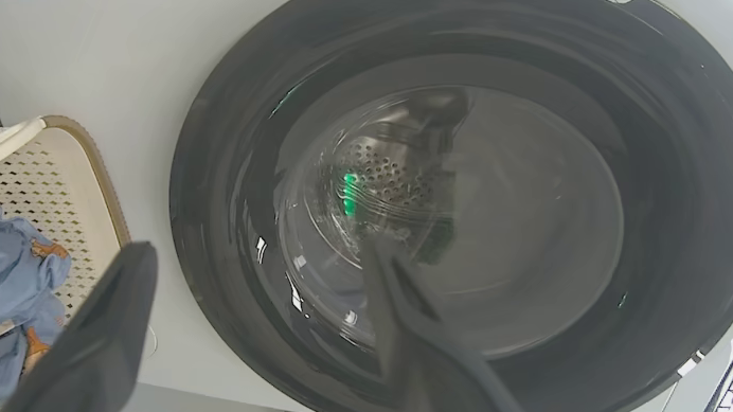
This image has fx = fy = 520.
How do the spot at (641, 358) and the spot at (458, 49) compare, which is closer to the camera?

the spot at (458, 49)

Work out how far the spot at (76, 41) is from the camera's viewpoint. Measure in m.

0.40 m

For this image, is the camera closer to the spot at (293, 334) or not, when compared with the spot at (171, 150)?

no

What's the distance between the spot at (191, 138) and the spot at (171, 150) in m?

0.06 m

